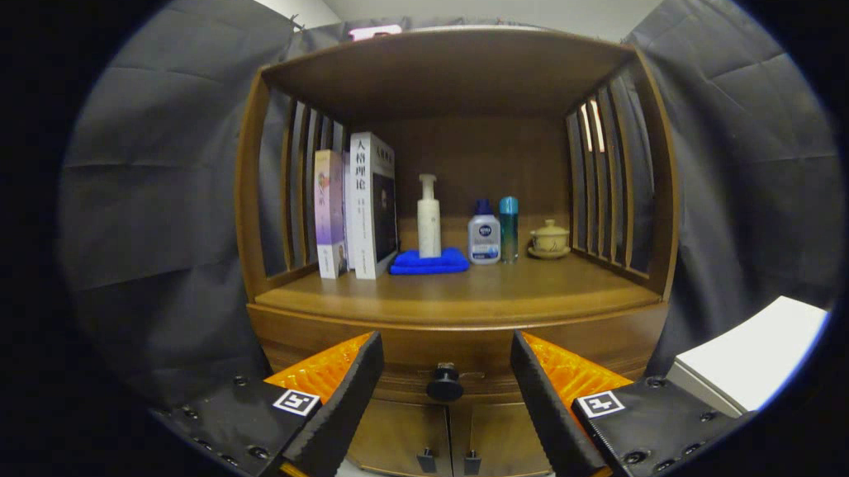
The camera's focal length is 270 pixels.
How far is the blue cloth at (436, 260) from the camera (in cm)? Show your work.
True size ≈ 12.6 cm
Endpoints: (392, 264), (466, 259)
Size in pixels = √((466 - 392)² + (264 - 259)²) = 74 px
Depth = focal length · true size / size in pixels = 270 · 12.6 / 74 = 46.0 cm
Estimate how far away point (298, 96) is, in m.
0.370
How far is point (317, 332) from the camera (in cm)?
25.4
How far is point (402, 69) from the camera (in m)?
0.342
